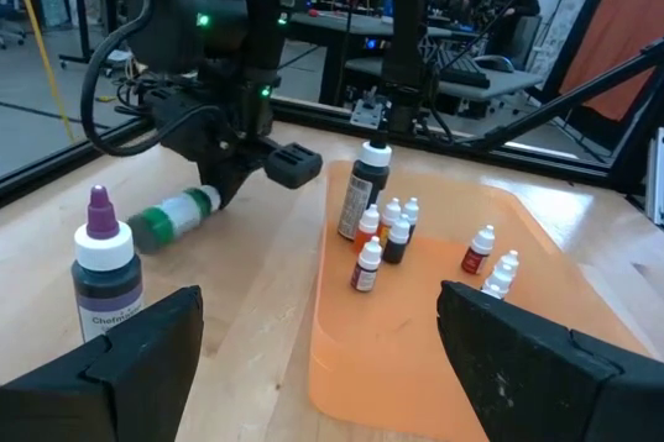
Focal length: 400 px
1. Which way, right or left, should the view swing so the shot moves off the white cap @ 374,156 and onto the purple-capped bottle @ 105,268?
Left.
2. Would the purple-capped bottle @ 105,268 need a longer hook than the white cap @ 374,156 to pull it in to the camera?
No.
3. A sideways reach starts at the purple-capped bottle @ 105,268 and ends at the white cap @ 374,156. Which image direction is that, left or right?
Right.
